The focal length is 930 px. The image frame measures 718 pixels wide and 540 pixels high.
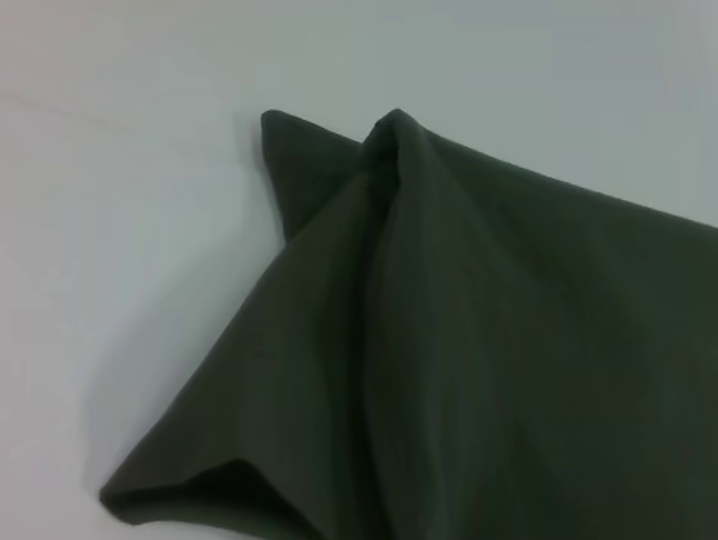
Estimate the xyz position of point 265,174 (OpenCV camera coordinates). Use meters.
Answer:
(-0.029, -0.030, 0.292)

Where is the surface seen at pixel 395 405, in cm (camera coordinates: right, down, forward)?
(1.0, 3.5, 24.3)

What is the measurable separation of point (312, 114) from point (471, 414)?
0.12m

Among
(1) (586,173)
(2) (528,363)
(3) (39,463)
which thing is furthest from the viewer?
(1) (586,173)

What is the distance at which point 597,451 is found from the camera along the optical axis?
27.3cm

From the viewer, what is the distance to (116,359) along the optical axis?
0.742ft

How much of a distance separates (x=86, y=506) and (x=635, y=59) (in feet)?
1.17

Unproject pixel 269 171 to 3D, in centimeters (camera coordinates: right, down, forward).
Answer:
(-2.8, -3.1, 29.3)

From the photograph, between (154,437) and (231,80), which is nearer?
(154,437)

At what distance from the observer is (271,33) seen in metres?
0.34

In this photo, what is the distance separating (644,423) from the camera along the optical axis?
0.29m

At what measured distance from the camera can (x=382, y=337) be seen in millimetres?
255

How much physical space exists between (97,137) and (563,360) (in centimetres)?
15.6

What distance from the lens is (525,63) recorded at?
41.0 centimetres

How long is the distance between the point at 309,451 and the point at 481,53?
22.9cm

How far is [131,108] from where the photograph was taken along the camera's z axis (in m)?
0.28

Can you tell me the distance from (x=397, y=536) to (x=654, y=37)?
0.35m

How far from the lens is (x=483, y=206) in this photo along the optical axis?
0.32 m

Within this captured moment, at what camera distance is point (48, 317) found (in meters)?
0.23

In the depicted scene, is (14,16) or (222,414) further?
(14,16)

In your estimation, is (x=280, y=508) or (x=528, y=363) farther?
(x=528, y=363)

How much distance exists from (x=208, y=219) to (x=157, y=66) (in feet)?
0.21

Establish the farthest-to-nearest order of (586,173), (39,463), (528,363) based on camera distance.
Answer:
(586,173) → (528,363) → (39,463)
